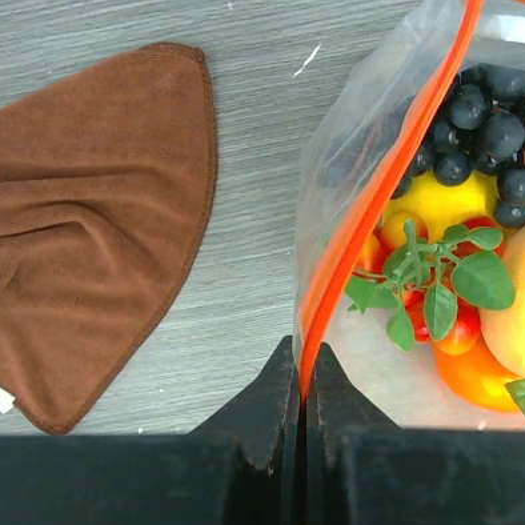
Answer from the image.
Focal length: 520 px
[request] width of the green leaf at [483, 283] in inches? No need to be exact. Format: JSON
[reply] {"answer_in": 1}
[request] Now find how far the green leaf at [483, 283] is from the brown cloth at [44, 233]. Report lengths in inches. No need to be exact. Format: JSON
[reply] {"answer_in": 10}
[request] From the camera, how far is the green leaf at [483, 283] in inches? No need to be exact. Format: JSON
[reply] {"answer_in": 9}
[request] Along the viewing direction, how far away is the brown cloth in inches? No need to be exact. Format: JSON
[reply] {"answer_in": 13}
